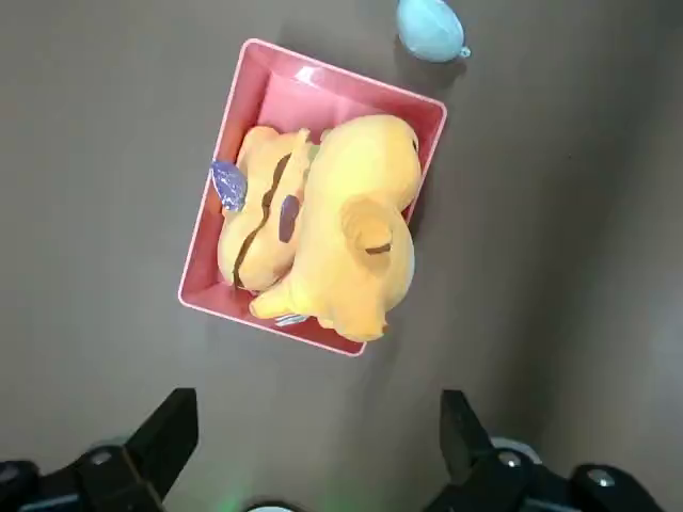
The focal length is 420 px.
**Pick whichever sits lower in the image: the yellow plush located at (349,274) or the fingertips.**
The fingertips.

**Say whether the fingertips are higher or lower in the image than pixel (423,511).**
Higher.

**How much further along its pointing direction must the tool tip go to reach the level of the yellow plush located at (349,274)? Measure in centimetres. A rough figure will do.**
24 cm.

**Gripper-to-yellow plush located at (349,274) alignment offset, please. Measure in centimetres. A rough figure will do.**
1 cm right and 1 cm up.

